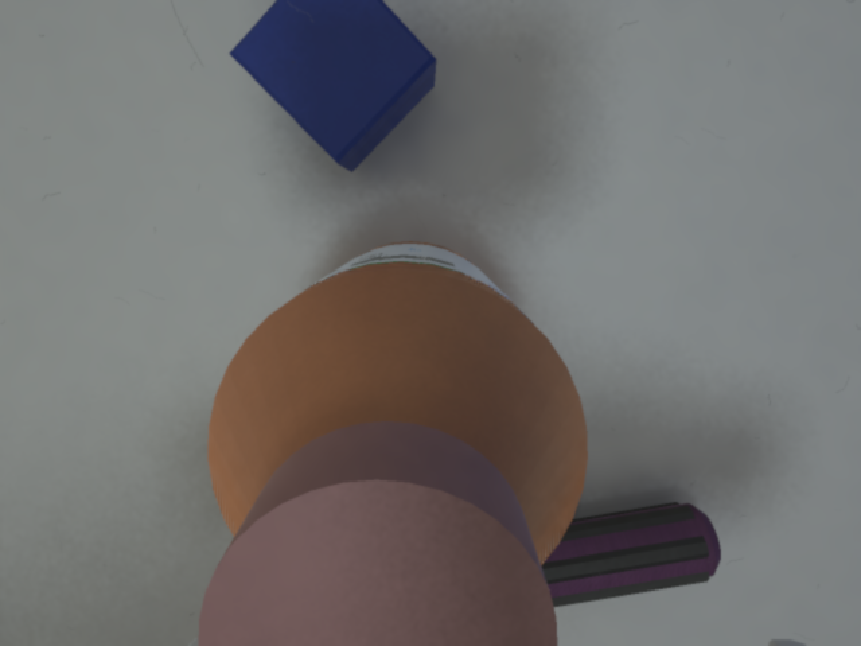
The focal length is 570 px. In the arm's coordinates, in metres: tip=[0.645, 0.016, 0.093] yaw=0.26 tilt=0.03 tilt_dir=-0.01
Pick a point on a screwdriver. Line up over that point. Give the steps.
Screwdriver: at (632, 553)
Going straight down, the gripper lands at: (466, 463)
Offset right in the picture ≈ 0.045 m
Offset up in the picture ≈ -0.018 m
Picture right, in the arm's axes = (cos(yaw), sin(yaw)) = (cos(0.26), sin(0.26)) = (0.966, 0.257)
Picture up, in the arm's axes = (-sin(yaw), cos(yaw)) = (-0.257, 0.966)
Move = offset right × picture right + offset up × picture up = 0.045 × (0.966, 0.257) + (-0.018) × (-0.257, 0.966) = (0.048, -0.006) m
Goal = tip + move = (0.645, 0.016) + (0.048, -0.006) = (0.693, 0.010) m
Distance to move = √(0.048² + (-0.006)²) = 0.048 m
Lined up before the move (within 0.02 m)? 0.048 ≥ 0.02, so no
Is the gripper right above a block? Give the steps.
Block: at (339, 70)
Going straight down, the gripper lands at: (466, 463)
Offset right in the picture ≈ -0.031 m
Offset up in the picture ≈ 0.106 m
Picture right, in the arm's axes = (cos(yaw), sin(yaw)) = (cos(0.26), sin(0.26)) = (0.966, 0.257)
Picture up, in the arm's axes = (-sin(yaw), cos(yaw)) = (-0.257, 0.966)
Move = offset right × picture right + offset up × picture up = -0.031 × (0.966, 0.257) + 0.106 × (-0.257, 0.966) = (-0.057, 0.094) m
Goal = tip + move = (0.645, 0.016) + (-0.057, 0.094) = (0.588, 0.110) m
Distance to move = √((-0.057)² + 0.094²) = 0.110 m
Lined up (within 0.02 m)? 0.110 ≥ 0.02, so no
